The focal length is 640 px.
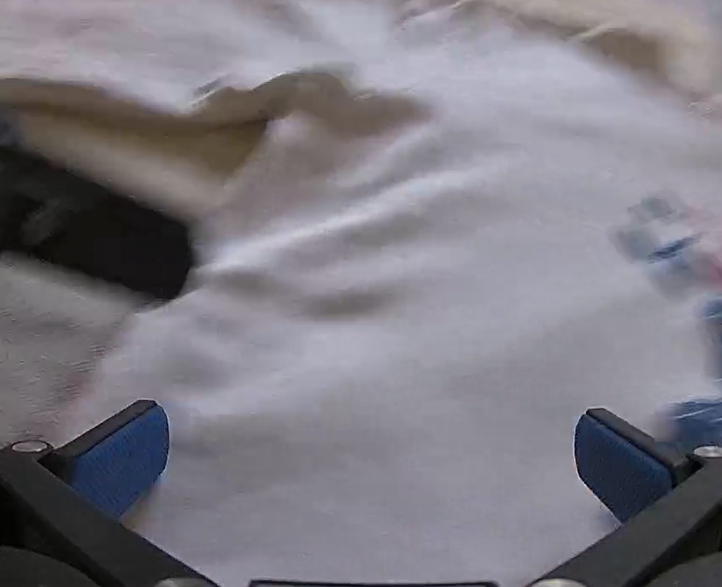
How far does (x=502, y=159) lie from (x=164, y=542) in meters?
0.194

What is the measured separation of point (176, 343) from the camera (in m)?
0.176

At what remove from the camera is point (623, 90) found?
310 mm

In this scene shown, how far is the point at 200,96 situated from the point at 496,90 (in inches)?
5.48

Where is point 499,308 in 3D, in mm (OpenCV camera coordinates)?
(45, 5, 204)

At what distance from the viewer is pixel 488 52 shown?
1.032 feet

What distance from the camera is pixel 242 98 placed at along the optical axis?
243 millimetres

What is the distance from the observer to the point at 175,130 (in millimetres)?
240

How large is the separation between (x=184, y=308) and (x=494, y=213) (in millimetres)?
118

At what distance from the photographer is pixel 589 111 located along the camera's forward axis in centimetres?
29.1

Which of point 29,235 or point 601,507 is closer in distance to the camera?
point 601,507

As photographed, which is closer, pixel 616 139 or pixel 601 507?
pixel 601 507

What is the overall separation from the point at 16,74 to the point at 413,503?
0.778ft

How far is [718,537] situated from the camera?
0.252 ft

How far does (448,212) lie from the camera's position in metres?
0.229

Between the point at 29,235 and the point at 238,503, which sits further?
the point at 29,235

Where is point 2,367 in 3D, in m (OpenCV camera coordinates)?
(-0.105, 0.023, 0.165)

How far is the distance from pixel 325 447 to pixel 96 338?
0.245ft

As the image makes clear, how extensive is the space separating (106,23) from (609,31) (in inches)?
11.21

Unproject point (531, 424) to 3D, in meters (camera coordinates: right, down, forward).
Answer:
(0.049, 0.038, 0.178)

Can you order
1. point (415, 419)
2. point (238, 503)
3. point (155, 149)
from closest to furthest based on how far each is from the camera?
point (238, 503), point (415, 419), point (155, 149)

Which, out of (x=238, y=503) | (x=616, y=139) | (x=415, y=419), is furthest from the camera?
(x=616, y=139)

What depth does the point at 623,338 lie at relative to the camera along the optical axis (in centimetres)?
20.2
